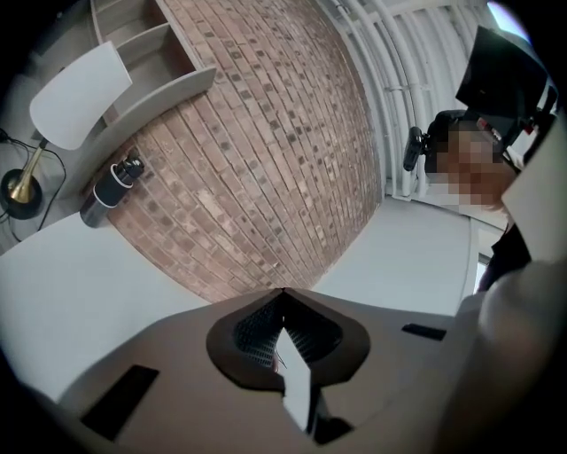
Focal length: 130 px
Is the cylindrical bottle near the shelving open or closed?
Closed
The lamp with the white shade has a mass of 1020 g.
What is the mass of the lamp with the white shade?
1020 g
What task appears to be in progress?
Unclear; possibly handling a thin white item
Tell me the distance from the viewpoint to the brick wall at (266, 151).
50.2cm
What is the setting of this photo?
It is an indoor room with a brick wall and pale surfaces.
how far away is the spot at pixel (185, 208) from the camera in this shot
42.0cm
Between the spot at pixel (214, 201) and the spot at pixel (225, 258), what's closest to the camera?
The spot at pixel (214, 201)
